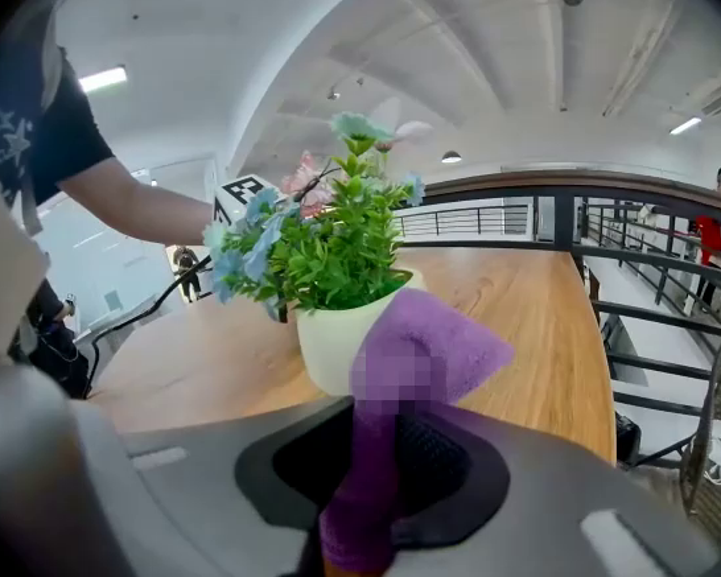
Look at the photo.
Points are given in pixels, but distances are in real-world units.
The distance from point (276, 334) to point (365, 391) is 9 inches.
Comparing how far point (276, 334) and point (365, 391) are from the camera, the nearer is point (365, 391).
Measured in 3D, the distance from the purple cloth @ (448, 339) to point (320, 259) is 4 inches.
As for point (320, 259) and the purple cloth @ (448, 339), the farther away is point (320, 259).
Along the camera's viewing axis, point (235, 341) is 11 inches out.
Comparing how far point (470, 419) and point (209, 172) are from the camera, the nearer is point (470, 419).
The direct distance between point (209, 172) and point (470, 419) works out to 147 inches.
Point (310, 308) is at a depth of 6 inches.
